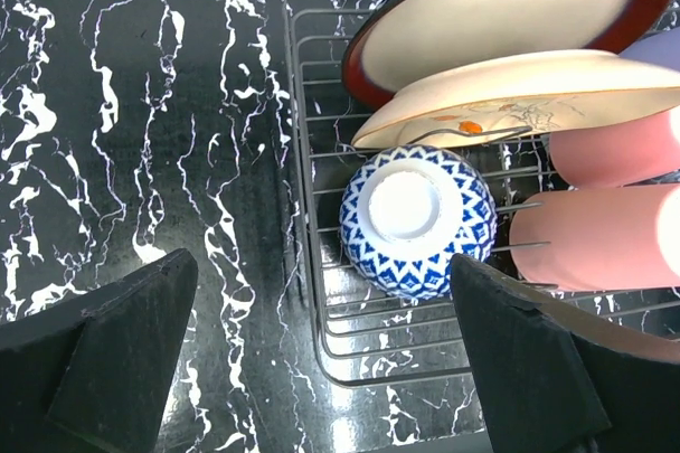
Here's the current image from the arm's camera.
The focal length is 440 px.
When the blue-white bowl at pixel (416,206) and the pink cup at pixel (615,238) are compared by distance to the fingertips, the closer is the blue-white bowl.
